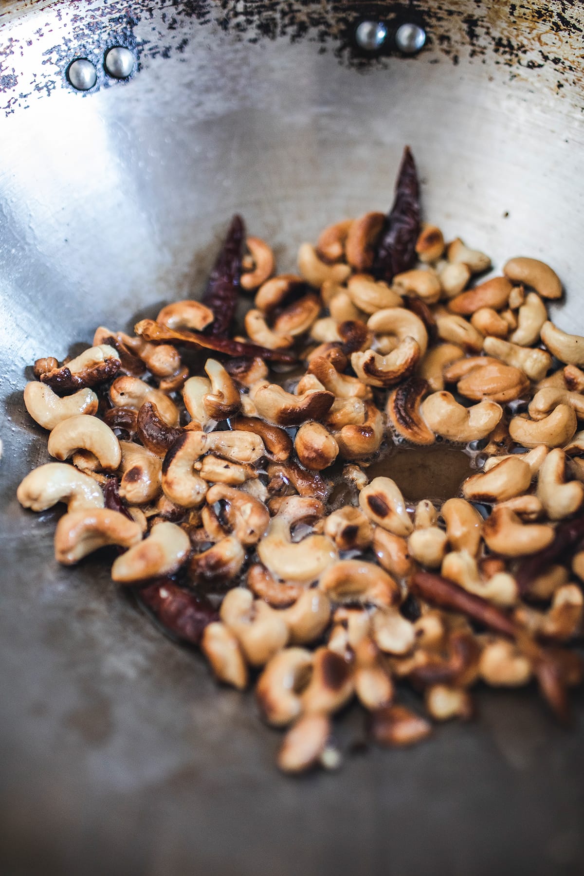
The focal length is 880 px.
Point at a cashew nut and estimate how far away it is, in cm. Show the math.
Location: (59, 489)
Endpoints: (18, 486), (102, 493)
Size in pixels = sqrt((102 - 18)^2 + (493 - 486)^2) = 84 px
Real size ≈ 2.5 cm
Depth = focal length * real size / size in pixels = 880 * 2.5 / 84 = 26.2 cm
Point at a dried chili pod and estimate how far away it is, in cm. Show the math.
Location: (399, 225)
Endpoints: (389, 281), (408, 146)
Size in pixels = sqrt((408 - 389)^2 + (281 - 146)^2) = 136 px
Real size ≈ 5.2 cm
Depth = focal length * real size / size in pixels = 880 * 5.2 / 136 = 33.6 cm
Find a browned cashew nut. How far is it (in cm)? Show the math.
Location: (93, 533)
Endpoints: (55, 541), (137, 524)
Size in pixels = sqrt((137 - 55)^2 + (541 - 524)^2) = 84 px
Real size ≈ 2.4 cm
Depth = focal length * real size / size in pixels = 880 * 2.4 / 84 = 25.1 cm
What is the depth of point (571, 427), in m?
0.28
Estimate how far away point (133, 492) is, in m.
0.27
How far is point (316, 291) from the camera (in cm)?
34.4
